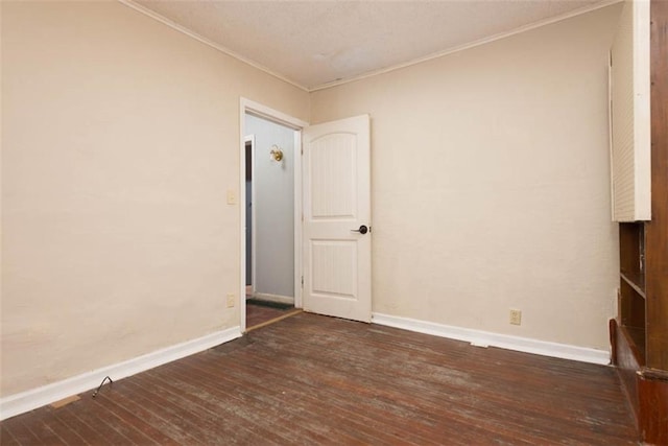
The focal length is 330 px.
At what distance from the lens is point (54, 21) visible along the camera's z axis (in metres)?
1.88

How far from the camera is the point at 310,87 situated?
3631mm

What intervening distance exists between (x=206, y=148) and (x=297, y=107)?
1.28 meters

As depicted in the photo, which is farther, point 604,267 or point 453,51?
point 453,51

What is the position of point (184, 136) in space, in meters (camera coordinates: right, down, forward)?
(-1.13, -0.66, 2.52)

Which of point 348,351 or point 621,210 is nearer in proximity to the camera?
point 621,210

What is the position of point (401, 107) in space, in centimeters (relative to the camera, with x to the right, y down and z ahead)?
(63, -108, 311)

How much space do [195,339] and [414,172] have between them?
7.58ft

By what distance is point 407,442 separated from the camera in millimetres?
1488

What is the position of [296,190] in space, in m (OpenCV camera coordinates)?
(-0.42, -0.36, 3.74)

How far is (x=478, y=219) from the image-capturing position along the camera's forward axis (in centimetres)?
272

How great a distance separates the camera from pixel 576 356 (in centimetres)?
234

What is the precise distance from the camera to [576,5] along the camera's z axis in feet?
7.44

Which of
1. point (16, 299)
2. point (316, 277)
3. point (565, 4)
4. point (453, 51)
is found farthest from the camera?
point (316, 277)

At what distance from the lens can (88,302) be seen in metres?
2.01

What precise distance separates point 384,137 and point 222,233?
5.71 ft

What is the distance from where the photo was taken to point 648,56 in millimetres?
1428

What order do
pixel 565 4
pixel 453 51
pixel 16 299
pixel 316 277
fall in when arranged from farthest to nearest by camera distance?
pixel 316 277, pixel 453 51, pixel 565 4, pixel 16 299

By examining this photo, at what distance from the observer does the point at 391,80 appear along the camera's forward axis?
10.4ft

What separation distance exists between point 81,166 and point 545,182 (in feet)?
10.2

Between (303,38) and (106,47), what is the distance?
135 cm

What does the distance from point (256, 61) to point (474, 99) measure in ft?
6.37
